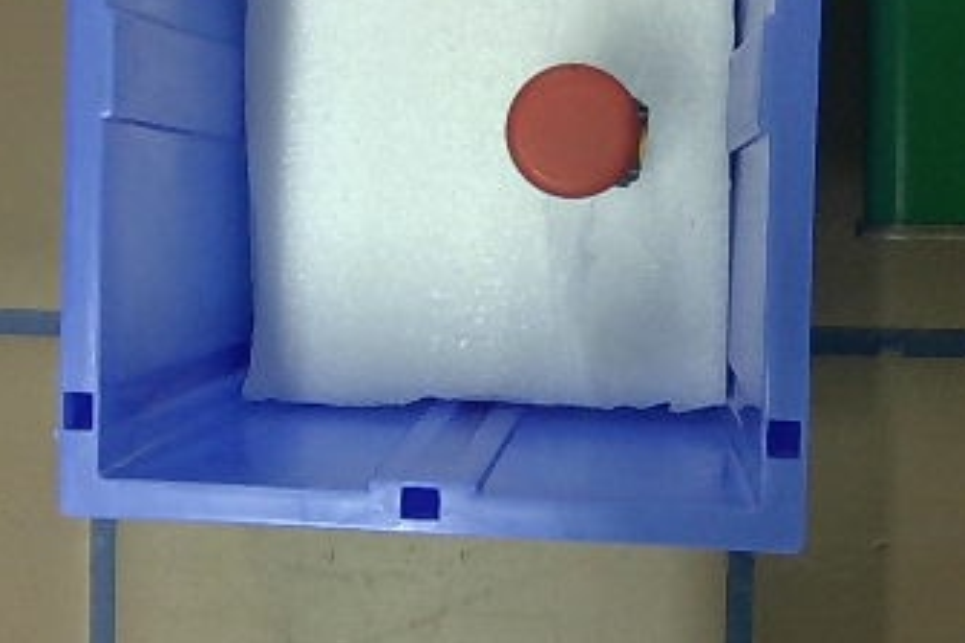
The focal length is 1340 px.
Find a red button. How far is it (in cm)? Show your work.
Position in the image: (571, 131)
Endpoints: (505, 131), (646, 131)
Apparent span = 646 - 505 = 141 px
Actual span ~ 4.0 cm
Depth = focal length * actual span / apparent span = 1340 * 4.0 / 141 = 38.0 cm
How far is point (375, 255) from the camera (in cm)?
46.1
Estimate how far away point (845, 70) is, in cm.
46.6
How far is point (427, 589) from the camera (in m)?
0.494
